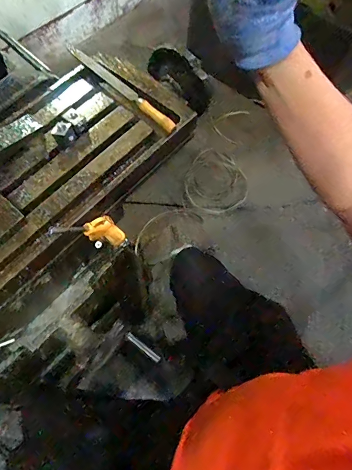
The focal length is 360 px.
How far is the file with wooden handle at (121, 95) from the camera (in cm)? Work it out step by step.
Edge pixels: (69, 50), (173, 132)
Physical size ≈ 23.3 cm
Size in the image = √((173 - 69)² + (132 - 50)²) = 132 px
Distance = focal length · physical size / size in the image = 360 · 23.3 / 132 = 63.5 cm
